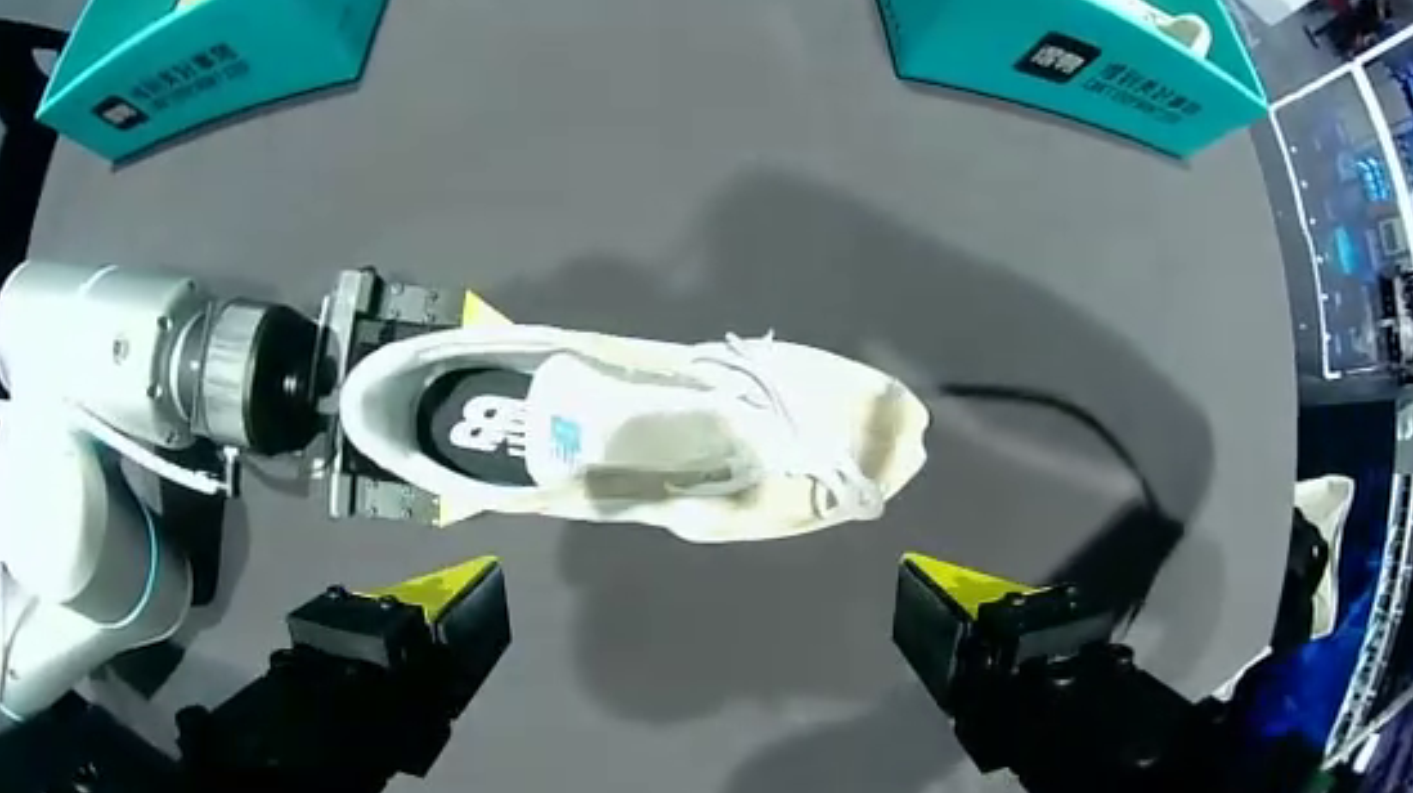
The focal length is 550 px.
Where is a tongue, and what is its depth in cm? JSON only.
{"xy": [590, 415], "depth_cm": 23.0}
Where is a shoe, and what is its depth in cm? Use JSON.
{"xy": [732, 441], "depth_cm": 24.3}
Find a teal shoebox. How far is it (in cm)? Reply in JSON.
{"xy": [989, 24], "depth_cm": 26.6}
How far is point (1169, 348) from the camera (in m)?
0.353
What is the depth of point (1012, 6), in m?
0.242
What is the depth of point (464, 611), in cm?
8.9
